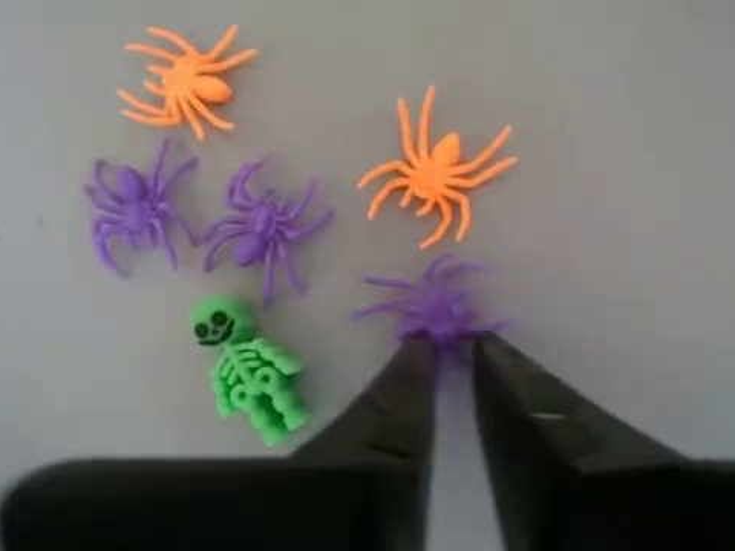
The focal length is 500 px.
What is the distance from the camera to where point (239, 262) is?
0.128 meters

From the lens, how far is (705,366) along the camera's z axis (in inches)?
4.06

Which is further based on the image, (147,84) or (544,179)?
(147,84)

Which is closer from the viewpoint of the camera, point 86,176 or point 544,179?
point 544,179

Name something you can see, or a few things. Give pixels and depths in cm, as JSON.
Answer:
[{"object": "green skeleton", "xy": [251, 368], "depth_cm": 11.8}]

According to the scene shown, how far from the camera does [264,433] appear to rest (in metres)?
0.118

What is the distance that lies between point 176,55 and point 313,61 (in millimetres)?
36

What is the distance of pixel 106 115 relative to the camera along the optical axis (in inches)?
5.50

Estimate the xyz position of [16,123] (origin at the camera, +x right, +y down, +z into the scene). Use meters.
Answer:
(-0.097, -0.042, 0.146)

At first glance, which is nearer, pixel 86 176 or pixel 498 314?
pixel 498 314

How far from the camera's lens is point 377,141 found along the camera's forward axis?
123 mm

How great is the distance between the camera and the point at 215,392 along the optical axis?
0.424ft

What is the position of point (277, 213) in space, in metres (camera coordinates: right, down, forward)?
(-0.022, -0.015, 0.126)

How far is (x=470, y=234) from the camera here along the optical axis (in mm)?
117

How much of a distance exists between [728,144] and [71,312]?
0.553ft

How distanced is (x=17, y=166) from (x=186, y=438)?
89mm

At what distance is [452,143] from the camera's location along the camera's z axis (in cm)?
11.5
